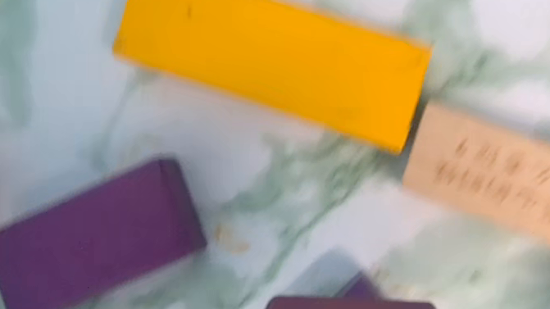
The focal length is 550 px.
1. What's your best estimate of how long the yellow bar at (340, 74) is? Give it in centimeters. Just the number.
8.9
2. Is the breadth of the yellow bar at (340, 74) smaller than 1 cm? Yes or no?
No
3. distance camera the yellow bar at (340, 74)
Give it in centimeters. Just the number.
15.6
